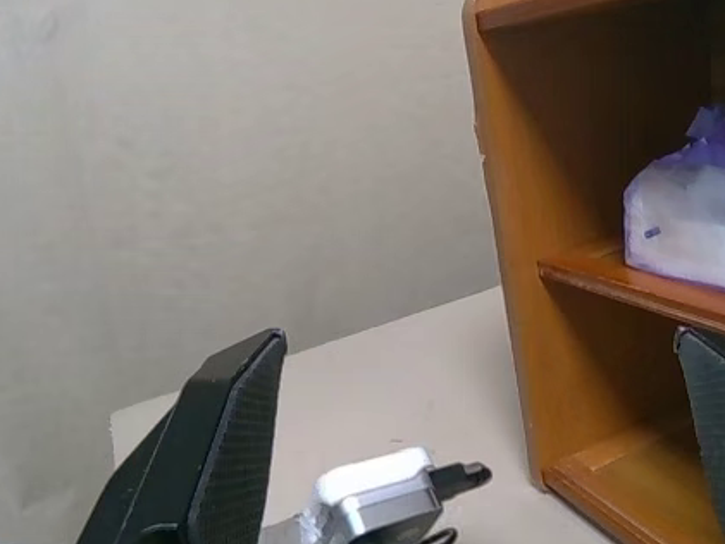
In this picture, how far from the camera is point (546,278)?
a: 14.0 centimetres b: 22.7 centimetres c: 36.8 centimetres d: 8.6 centimetres
Answer: c
depth of point (551,228)
a: 18.8 centimetres b: 37.0 centimetres
Answer: b
Please tell me whether point (500,221) or point (162,45) is farther from the camera.
a: point (162,45) b: point (500,221)
Answer: a
Of point (720,224) and point (179,7), which one is farther from the camera?
a: point (720,224) b: point (179,7)
Answer: b
Find the distance between point (500,221) and point (179,7).
a: 58.8 centimetres b: 31.4 centimetres c: 110.1 centimetres
Answer: a
In this picture, how far from the camera is point (2,121)?
a: 33.4 centimetres b: 77.7 centimetres c: 21.9 centimetres d: 50.9 centimetres
Answer: b
Point (720,224) is how far from point (546,278)?
a: 5.8 centimetres b: 10.7 centimetres
Answer: b
